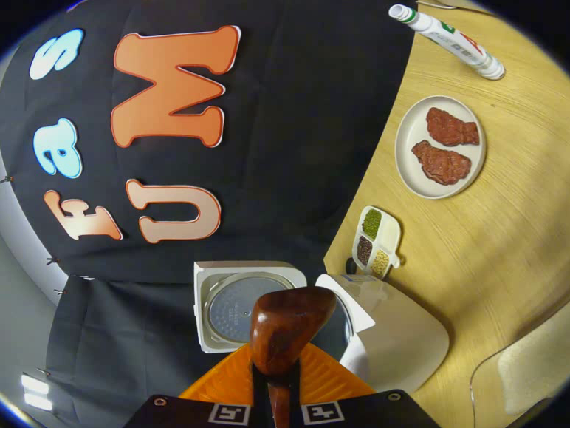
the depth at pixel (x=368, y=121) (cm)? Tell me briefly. Maybe 55.6 centimeters.
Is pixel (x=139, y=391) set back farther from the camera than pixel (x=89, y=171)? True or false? true
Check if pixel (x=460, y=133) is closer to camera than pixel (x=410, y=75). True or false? true
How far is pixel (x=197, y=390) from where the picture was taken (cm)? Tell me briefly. Looks like 6.9 centimeters.
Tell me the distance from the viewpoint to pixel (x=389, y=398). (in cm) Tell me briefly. I'd estimate 5.7 centimeters.
